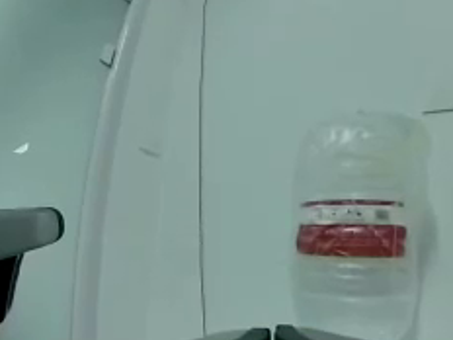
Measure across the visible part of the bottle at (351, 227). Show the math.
Actual size ≈ 24.0 cm
Edges: (295, 224), (419, 232)
Size in pixels = √((419 − 295)² + (232 − 224)²) = 124 px
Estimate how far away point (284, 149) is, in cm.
90.8
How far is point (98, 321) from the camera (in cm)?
86.2
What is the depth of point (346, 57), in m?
0.878
